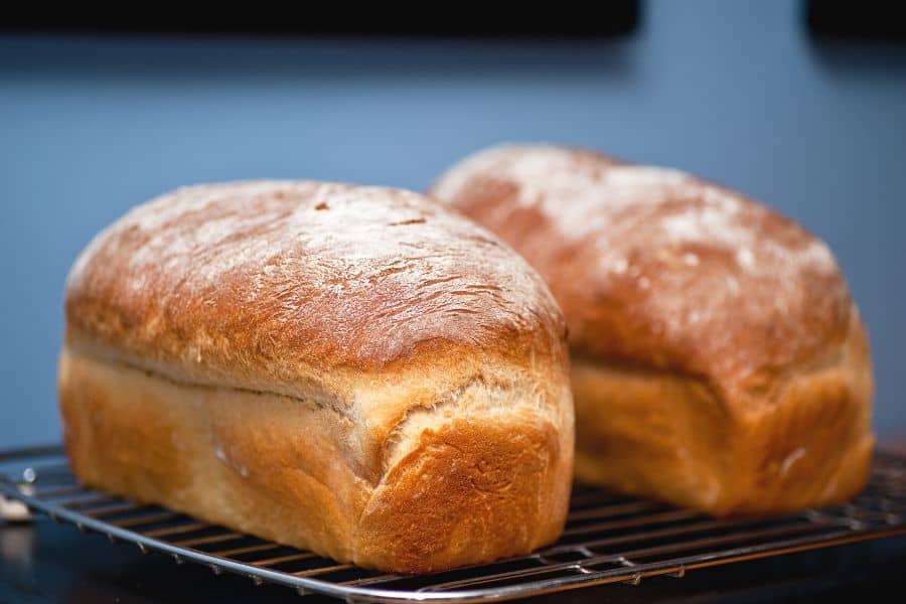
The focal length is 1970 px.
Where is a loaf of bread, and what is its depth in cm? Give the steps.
Pixel: (321, 371)
Endpoints: (67, 307), (571, 436)
Apparent size = sqrt((571 - 67)^2 + (436 - 307)^2) = 520 px
Real size: about 19.0 cm
Distance from the camera = focal length * real size / apparent size = 1970 * 19.0 / 520 = 72.0 cm
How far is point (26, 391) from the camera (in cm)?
94.3
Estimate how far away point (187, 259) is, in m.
0.76
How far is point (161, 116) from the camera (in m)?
0.95
